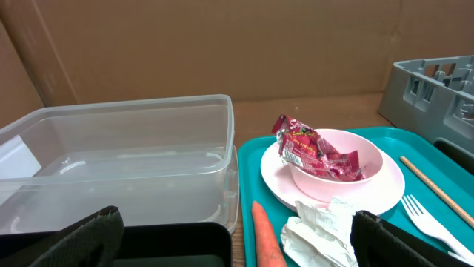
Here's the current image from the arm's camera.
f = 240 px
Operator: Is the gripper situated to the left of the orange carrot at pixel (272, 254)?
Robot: yes
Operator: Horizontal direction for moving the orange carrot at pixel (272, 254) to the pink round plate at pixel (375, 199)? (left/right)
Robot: right
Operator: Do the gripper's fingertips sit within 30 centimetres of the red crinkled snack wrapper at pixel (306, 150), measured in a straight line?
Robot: yes
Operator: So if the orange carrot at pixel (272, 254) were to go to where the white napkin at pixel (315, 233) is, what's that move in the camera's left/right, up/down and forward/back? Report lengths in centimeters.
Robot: right 4.4 centimetres / up 1.6 centimetres / forward 1.1 centimetres
